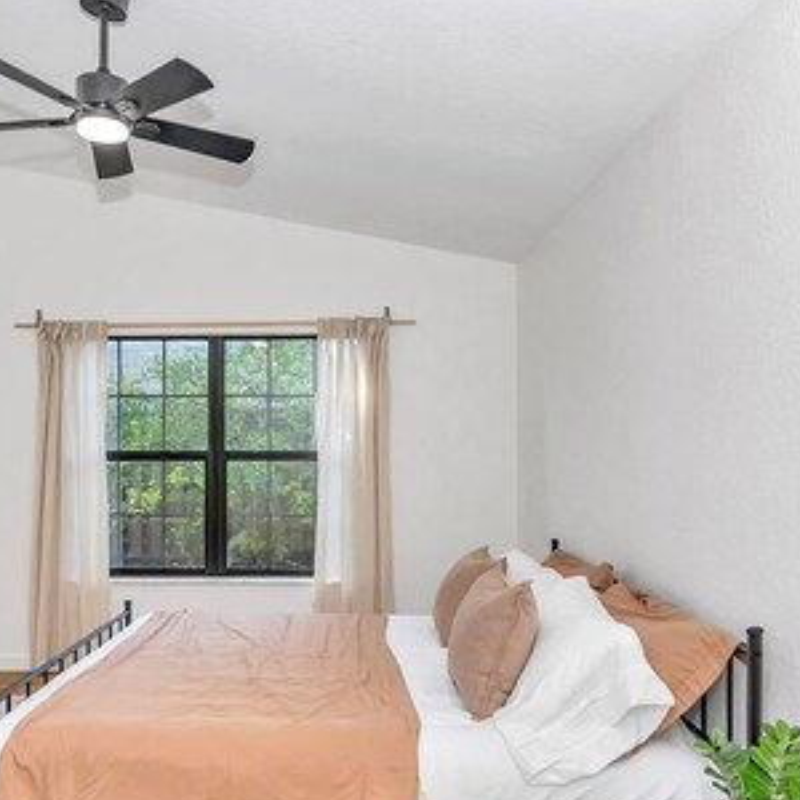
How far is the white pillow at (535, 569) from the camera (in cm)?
313.8
